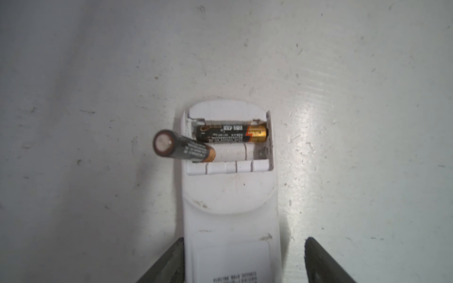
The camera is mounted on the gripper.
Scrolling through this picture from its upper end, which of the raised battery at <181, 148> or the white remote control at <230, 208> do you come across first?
The raised battery
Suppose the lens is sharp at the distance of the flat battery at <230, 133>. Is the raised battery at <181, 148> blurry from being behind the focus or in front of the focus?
In front of the focus
